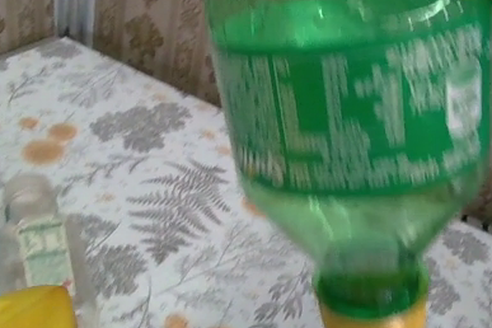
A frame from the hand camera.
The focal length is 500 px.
Question: Which half of the photo could be discarded by mistake without losing the translucent green plastic bottle near <350, 5>, right or left?
Answer: left

Question: To move the translucent green plastic bottle near <350, 5> off the picture by the shortest route, should it be slid left or right?
Answer: right

